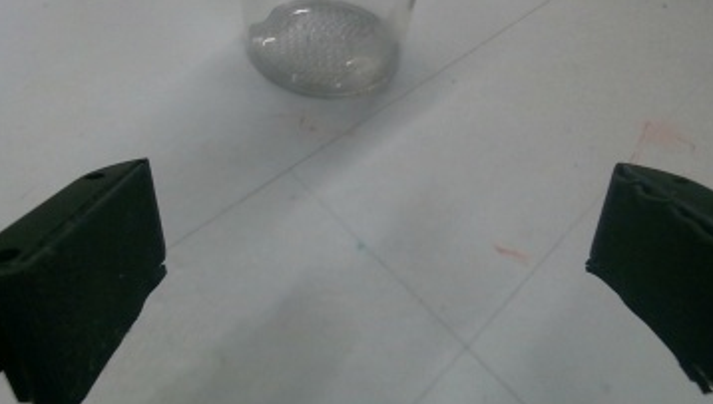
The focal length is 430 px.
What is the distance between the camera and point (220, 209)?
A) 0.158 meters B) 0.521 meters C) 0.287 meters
A
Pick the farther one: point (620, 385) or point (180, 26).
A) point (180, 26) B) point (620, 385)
A
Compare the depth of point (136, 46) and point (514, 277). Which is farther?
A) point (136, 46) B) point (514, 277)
A
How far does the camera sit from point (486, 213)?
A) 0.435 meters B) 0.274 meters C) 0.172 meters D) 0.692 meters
C
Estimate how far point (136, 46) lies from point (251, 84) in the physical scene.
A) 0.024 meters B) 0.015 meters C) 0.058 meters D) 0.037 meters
C
